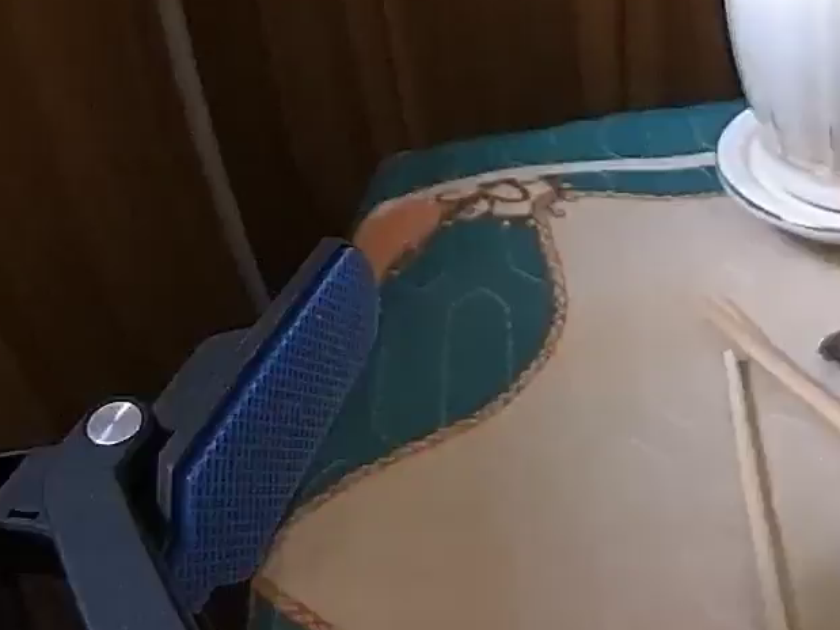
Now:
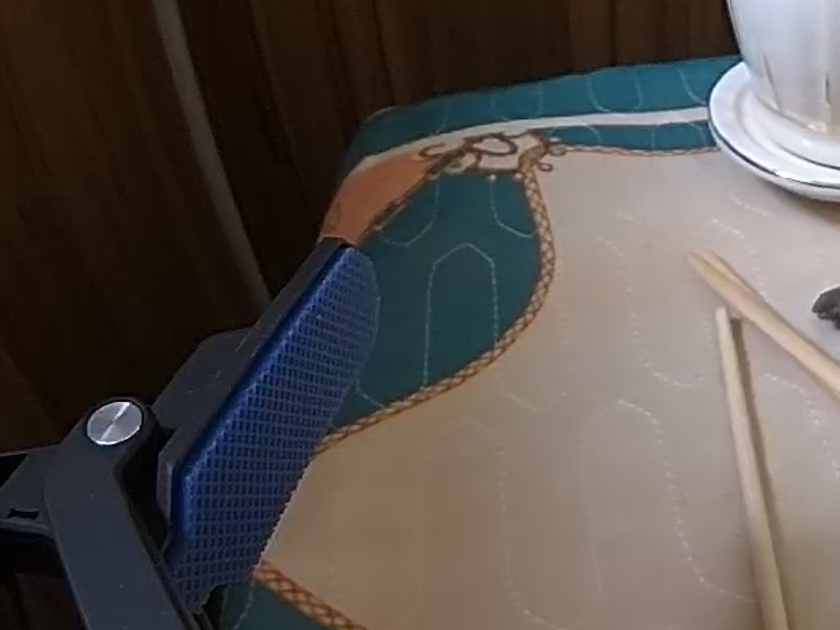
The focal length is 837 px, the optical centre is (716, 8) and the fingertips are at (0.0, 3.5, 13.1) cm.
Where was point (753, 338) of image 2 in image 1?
[760, 379]
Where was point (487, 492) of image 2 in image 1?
[504, 528]
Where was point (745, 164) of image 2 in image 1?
[752, 210]
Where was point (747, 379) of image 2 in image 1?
[753, 419]
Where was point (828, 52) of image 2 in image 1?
[831, 101]
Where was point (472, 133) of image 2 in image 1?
[486, 179]
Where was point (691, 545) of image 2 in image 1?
[700, 580]
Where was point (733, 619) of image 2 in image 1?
out of view
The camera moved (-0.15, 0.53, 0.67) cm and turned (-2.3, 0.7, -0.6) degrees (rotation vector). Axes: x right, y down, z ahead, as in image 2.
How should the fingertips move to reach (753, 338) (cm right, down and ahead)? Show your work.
Match in image 1: (760, 379)
Lens distortion: too large to triangulate
Estimated depth ≈ 21.1 cm
Right of the camera ≈ 1.0 cm
Down from the camera ≈ 8.8 cm
Offset = (right, down, depth) - fingertips = (1.0, 8.8, 21.1) - (0.0, 3.5, 13.1) = (1.0, 5.3, 8.0) cm
Is that point where the fingertips would close? no
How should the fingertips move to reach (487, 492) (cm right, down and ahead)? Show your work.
Match in image 1: (504, 528)
Lens distortion: too large to triangulate
Estimated depth ≈ 16.0 cm
Right of the camera ≈ -5.1 cm
Down from the camera ≈ 10.8 cm
Offset = (right, down, depth) - fingertips = (-5.1, 10.8, 16.0) - (0.0, 3.5, 13.1) = (-5.1, 7.3, 2.9) cm
Is that point where the fingertips would close? no
